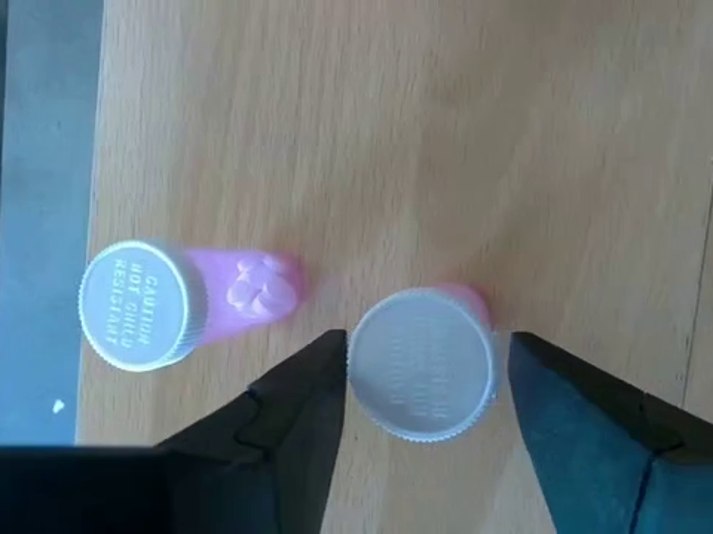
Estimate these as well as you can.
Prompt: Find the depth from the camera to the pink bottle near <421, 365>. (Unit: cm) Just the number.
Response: 9.3

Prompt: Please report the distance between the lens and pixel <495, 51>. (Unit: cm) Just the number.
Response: 13.5

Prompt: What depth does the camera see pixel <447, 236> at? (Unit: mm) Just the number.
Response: 141

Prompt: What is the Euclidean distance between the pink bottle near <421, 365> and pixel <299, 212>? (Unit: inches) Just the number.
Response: 3.0

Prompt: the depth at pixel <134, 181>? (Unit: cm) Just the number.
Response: 17.2

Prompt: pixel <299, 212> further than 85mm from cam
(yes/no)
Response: Yes

